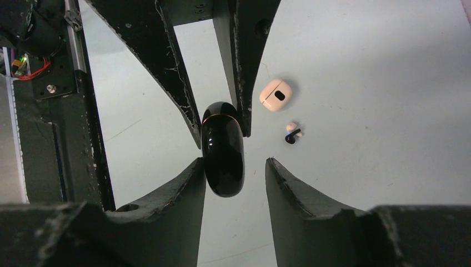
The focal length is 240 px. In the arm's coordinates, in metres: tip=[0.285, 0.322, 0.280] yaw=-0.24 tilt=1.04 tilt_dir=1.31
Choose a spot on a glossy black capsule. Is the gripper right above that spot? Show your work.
Glossy black capsule: at (221, 132)
Going straight down, the gripper lands at: (236, 161)
Gap right in the picture: about -0.009 m
Gap up in the picture: about 0.014 m
Picture right, in the arm's axes = (cos(yaw), sin(yaw)) = (cos(-0.24), sin(-0.24)) = (0.971, -0.238)
Picture up, in the arm's axes = (-sin(yaw), cos(yaw)) = (0.238, 0.971)
Move = gap right * picture right + gap up * picture up = -0.009 * (0.971, -0.238) + 0.014 * (0.238, 0.971) = (-0.005, 0.016) m
New position = tip + move = (0.285, 0.322) + (-0.005, 0.016) = (0.280, 0.338) m
Length of the move = sqrt((-0.005)^2 + 0.016^2) = 0.017 m
Lined up (within 0.02 m)? 0.017 < 0.02, so yes
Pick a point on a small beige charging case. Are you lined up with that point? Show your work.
Small beige charging case: at (275, 94)
Going straight down, the gripper lands at: (236, 161)
Gap right in the picture: about 0.072 m
Gap up in the picture: about 0.122 m
Picture right, in the arm's axes = (cos(yaw), sin(yaw)) = (cos(-0.24), sin(-0.24)) = (0.971, -0.238)
Picture up, in the arm's axes = (-sin(yaw), cos(yaw)) = (0.238, 0.971)
Move = gap right * picture right + gap up * picture up = 0.072 * (0.971, -0.238) + 0.122 * (0.238, 0.971) = (0.099, 0.101) m
New position = tip + move = (0.285, 0.322) + (0.099, 0.101) = (0.384, 0.423) m
Length of the move = sqrt(0.099^2 + 0.101^2) = 0.141 m
Lined up (within 0.02 m)? 0.141 >= 0.02, so no
